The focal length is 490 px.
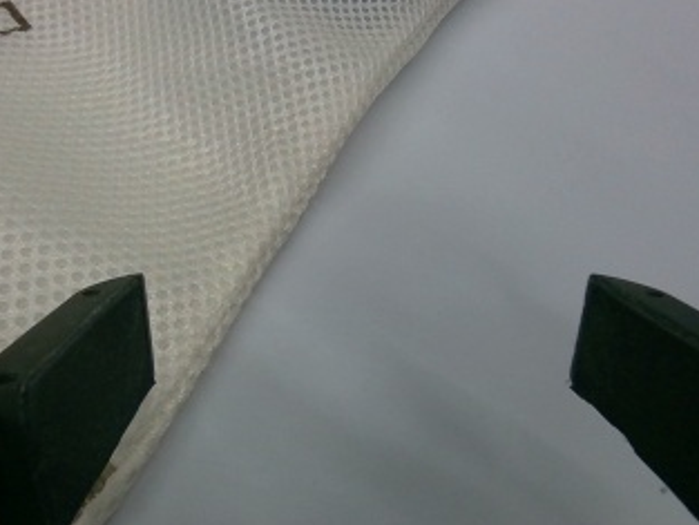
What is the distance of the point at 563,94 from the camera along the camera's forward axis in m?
0.200

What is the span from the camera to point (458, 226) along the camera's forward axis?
6.06 inches

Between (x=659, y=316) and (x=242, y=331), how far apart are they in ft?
0.293

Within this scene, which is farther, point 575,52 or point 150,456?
point 575,52

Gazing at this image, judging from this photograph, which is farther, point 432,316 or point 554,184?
point 554,184

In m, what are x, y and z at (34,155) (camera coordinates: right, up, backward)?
(-0.089, 0.030, -0.132)

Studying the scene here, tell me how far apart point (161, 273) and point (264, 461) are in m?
0.053

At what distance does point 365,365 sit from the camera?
0.126 m

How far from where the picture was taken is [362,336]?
5.10 inches

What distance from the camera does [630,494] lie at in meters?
0.126

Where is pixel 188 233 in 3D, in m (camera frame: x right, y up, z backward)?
(-0.044, 0.008, -0.130)

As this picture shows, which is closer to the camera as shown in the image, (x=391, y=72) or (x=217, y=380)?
(x=217, y=380)

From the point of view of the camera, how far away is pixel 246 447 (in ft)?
0.374

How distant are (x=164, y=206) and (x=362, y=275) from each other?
0.059 metres

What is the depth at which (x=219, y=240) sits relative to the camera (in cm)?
13.1

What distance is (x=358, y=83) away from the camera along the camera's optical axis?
15.9 centimetres

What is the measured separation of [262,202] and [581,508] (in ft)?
0.374

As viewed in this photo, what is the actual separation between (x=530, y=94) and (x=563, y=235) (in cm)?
6.7

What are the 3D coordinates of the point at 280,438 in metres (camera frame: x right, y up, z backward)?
(-0.017, -0.043, -0.116)

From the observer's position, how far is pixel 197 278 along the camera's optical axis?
0.125 m

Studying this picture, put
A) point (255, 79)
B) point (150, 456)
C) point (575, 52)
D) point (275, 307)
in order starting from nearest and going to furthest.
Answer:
point (150, 456), point (275, 307), point (255, 79), point (575, 52)

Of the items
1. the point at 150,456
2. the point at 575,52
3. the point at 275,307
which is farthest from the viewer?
the point at 575,52
